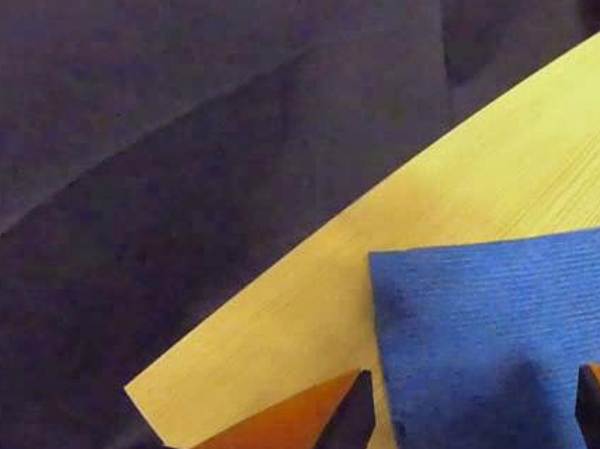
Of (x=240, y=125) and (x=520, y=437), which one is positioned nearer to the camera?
(x=520, y=437)

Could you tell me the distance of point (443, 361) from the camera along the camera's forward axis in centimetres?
17.4

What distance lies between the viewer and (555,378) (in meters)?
0.153

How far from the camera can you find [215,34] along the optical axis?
0.497 meters

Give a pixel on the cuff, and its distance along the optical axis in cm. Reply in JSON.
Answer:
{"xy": [475, 406], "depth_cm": 15.7}

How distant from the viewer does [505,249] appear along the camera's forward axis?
0.656 feet

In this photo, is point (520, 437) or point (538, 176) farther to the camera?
point (538, 176)

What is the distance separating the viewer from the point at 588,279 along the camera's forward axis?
0.577 feet

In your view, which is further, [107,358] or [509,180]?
[107,358]

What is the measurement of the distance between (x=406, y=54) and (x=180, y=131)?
37.9 centimetres

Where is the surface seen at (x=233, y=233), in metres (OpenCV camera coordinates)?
(-0.103, 0.015, 0.685)

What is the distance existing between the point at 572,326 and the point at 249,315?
151 mm

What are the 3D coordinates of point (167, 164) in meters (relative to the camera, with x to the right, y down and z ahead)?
(-0.176, -0.083, 0.565)

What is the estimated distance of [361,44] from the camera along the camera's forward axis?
60.8 centimetres

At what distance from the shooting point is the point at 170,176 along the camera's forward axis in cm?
57.4

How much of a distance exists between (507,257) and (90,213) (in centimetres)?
49.9

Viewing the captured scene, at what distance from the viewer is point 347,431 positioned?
11.8cm

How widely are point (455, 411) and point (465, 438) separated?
1.3 centimetres
